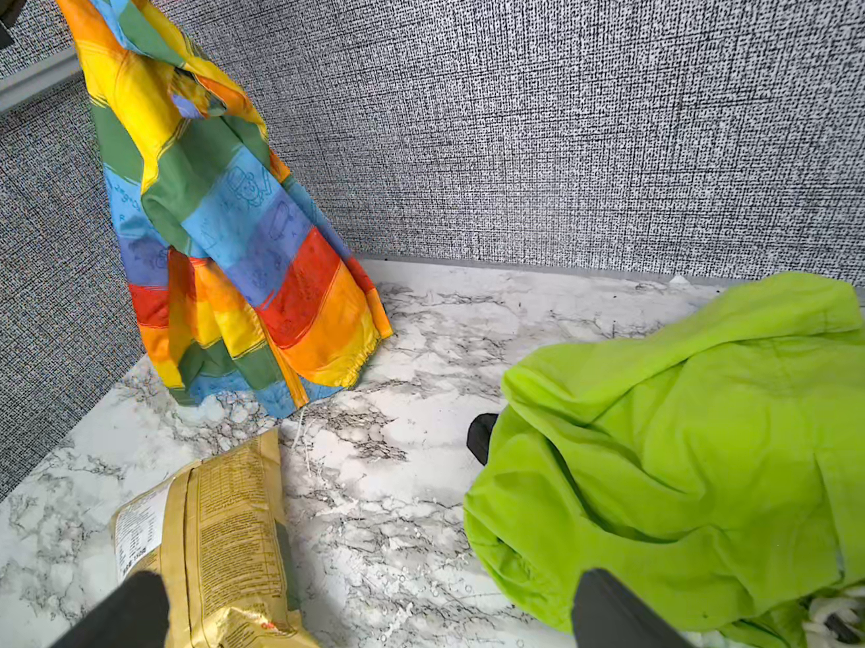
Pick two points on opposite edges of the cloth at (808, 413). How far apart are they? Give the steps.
Physical size ≈ 22.8 cm
Edge pixels: (736, 641), (849, 285)
Size in pixels = √((849 - 736)² + (641 - 285)²) = 374 px
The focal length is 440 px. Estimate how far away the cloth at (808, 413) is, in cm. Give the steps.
Depth = focal length × physical size / size in pixels = 440 × 22.8 / 374 = 26.8 cm
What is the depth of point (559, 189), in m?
0.586
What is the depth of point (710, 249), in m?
0.534
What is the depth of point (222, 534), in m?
0.405
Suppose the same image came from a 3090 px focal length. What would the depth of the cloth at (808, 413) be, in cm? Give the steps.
Depth = focal length × physical size / size in pixels = 3090 × 22.8 / 374 = 188.4 cm
